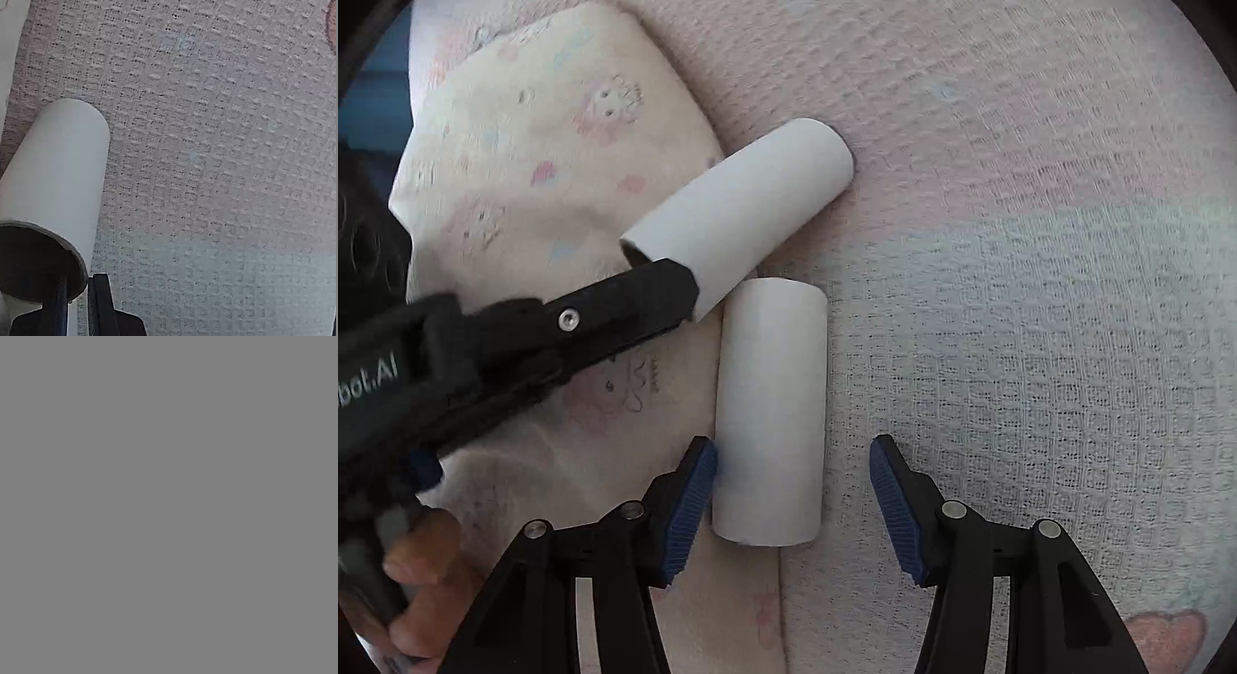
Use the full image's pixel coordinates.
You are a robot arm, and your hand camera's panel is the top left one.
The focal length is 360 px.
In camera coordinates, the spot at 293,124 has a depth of 229 millimetres.
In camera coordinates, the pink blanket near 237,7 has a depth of 179 millimetres.
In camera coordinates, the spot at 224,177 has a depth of 241 millimetres.
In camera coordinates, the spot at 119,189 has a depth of 228 millimetres.
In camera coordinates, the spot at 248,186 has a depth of 246 millimetres.
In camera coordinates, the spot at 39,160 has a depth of 146 millimetres.
